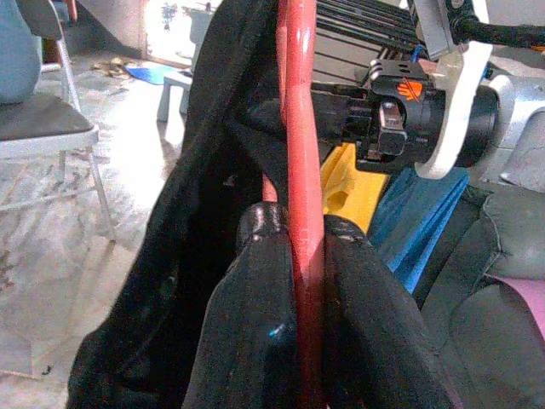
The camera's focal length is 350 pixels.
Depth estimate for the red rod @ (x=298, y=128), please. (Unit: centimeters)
It's 9.2 cm away.
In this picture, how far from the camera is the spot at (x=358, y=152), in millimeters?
200 mm, roughly.
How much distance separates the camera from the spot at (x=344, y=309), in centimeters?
It's 6.1 cm away.
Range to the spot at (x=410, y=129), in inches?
Somewhere near 7.0 in.
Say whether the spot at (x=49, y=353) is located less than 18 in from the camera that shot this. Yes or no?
no
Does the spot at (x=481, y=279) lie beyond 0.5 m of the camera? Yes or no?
yes
